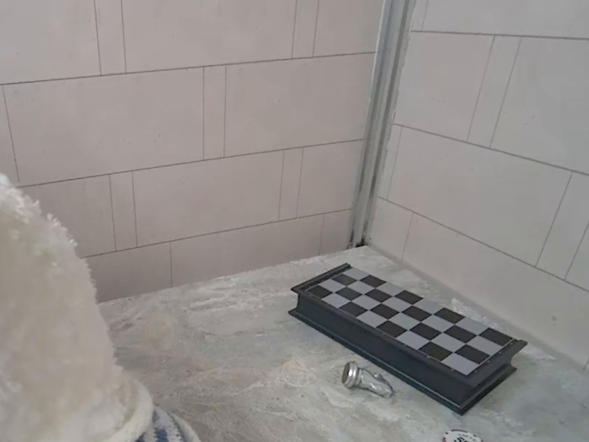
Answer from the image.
Prompt: Please determine how far apart the surface at x=230, y=181 and the surface at x=404, y=181 are. Use cm. Roughly is fine. Digits only.
Response: 30

Prompt: The surface at x=146, y=312 is less than 40 cm from camera, true? Write 1 for yes and 0 for no.
Response: 0

Prompt: What depth would a depth sensor at the camera report for the surface at x=396, y=279 (cm)? Roughly is fine. Digits only.
Response: 83

